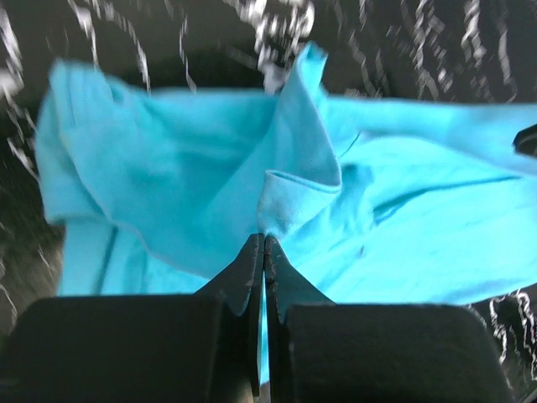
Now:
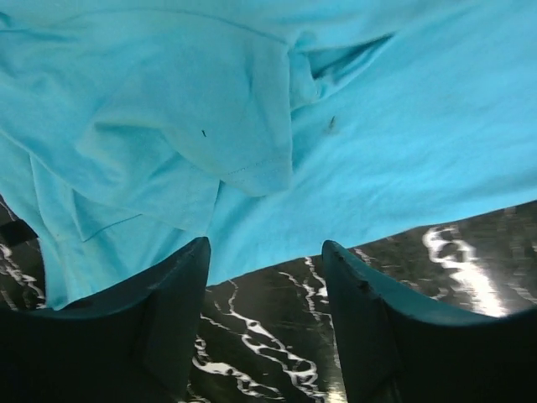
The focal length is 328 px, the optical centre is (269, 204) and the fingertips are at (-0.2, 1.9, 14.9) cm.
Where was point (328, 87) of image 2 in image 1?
[373, 225]
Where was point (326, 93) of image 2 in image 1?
[372, 229]
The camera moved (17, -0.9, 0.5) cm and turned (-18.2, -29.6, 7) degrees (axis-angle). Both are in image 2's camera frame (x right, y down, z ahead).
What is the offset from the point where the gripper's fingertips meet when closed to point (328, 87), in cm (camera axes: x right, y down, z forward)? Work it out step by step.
Same point in image 1: (373, 225)
Lens distortion: small
Corrected for the turn = (373, 225) rotated by (18.2, 29.6, -7) degrees = (632, 69)
Disparity in x = 632 - 328 = 304 px
Pixels from centre = 632 - 269 = 363 px
Depth = (focal length · move right - pixels from centre · move ahead) / disparity = (328 · 17 - 363 · 0.5) / 304 = (5576 - 181.5) / 304 = 5394.5 / 304 = 17.7 cm
Right of the camera = (x - centre x) · depth / focal length = (328 - 269) · 17.7 / 328 = 3.2 cm
Down from the camera = (y - centre y) · depth / focal length = (87 - 204) · 17.7 / 328 = -6.3 cm
Offset = (right, down, depth) - fingertips = (3.2, -6.3, 17.7) - (-0.2, 1.9, 14.9) = (3.4, -8.2, 2.8) cm
Is that point where the fingertips would close? no
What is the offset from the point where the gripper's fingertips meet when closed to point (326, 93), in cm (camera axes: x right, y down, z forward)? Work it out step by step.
Same point in image 1: (372, 229)
Lens distortion: small
Corrected for the turn = (372, 229) rotated by (18.2, 29.6, -7) degrees = (629, 76)
Disparity in x = 629 - 326 = 303 px
Pixels from centre = 629 - 269 = 360 px
Depth = (focal length · move right - pixels from centre · move ahead) / disparity = (328 · 17 - 360 · 0.5) / 303 = (5576 - 180) / 303 = 5396 / 303 = 17.8 cm
Right of the camera = (x - centre x) · depth / focal length = (326 - 269) · 17.8 / 328 = 3.1 cm
Down from the camera = (y - centre y) · depth / focal length = (93 - 204) · 17.8 / 328 = -6.0 cm
Offset = (right, down, depth) - fingertips = (3.1, -6.0, 17.8) - (-0.2, 1.9, 14.9) = (3.3, -7.9, 2.9) cm
Is that point where the fingertips would close? no
